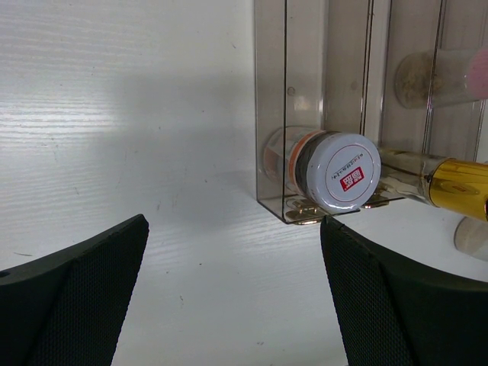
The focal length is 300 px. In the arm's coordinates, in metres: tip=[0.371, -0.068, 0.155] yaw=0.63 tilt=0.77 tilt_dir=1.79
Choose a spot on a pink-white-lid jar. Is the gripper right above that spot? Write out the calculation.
Pink-white-lid jar: pixel (347, 171)
Going straight down, the gripper lands at: (183, 177)
Error right in the image ≈ 0.106 m
Error up in the image ≈ 0.013 m
Image right, in the arm's axes = (cos(yaw), sin(yaw)) = (cos(0.63), sin(0.63)) = (0.808, 0.589)
Image up, in the arm's axes = (-sin(yaw), cos(yaw)) = (-0.589, 0.808)
Move = error right × image right + error up × image up = 0.106 × (0.808, 0.589) + 0.013 × (-0.589, 0.808) = (0.078, 0.073) m
Target = tip + move = (0.371, -0.068) + (0.078, 0.073) = (0.449, 0.005) m
Length of the move = √(0.078² + 0.073²) = 0.107 m
Lined up (within 0.02 m)? 0.107 ≥ 0.02, so no
